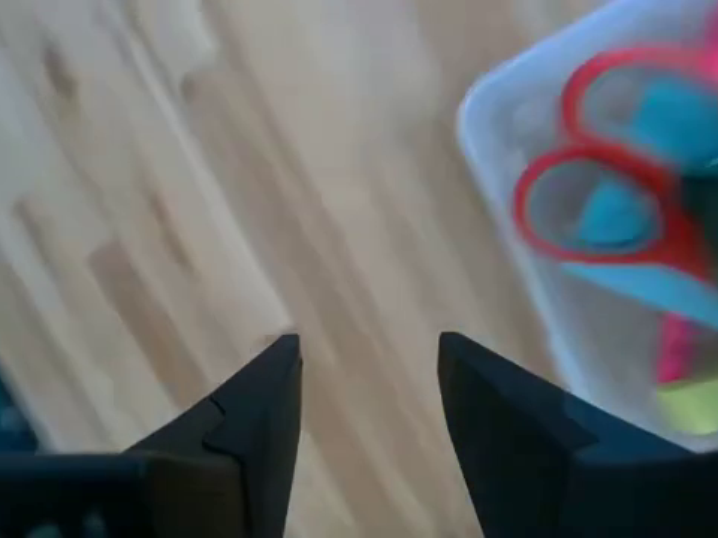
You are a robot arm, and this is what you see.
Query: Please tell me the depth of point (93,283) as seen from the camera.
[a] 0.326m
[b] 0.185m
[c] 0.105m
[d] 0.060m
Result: a
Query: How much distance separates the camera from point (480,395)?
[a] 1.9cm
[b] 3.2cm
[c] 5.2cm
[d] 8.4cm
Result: d
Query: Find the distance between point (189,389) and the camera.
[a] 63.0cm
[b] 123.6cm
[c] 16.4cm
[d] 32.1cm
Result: d
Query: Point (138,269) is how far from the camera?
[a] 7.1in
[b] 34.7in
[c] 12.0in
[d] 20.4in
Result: c
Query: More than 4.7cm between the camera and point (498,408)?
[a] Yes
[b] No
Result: a
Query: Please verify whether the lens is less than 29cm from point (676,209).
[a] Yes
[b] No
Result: a
